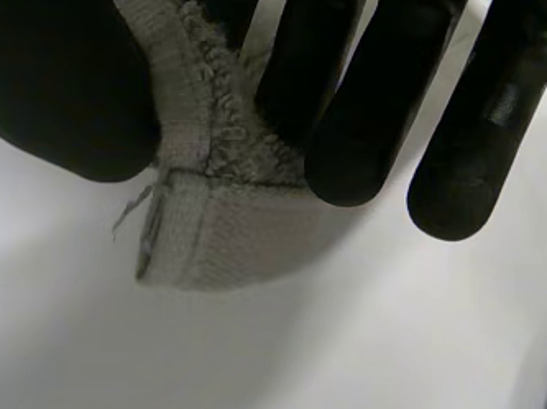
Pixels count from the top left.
Depth reading at the spot at pixel (289, 395)? Answer in inches. around 9.3 inches
What's the spatial distance between the spot at pixel (97, 284) and the spot at pixel (289, 395)? Answer in inches. around 3.2 inches
From where this photo was taken, how far away is the spot at pixel (381, 322)? Answer in inches. around 10.8 inches
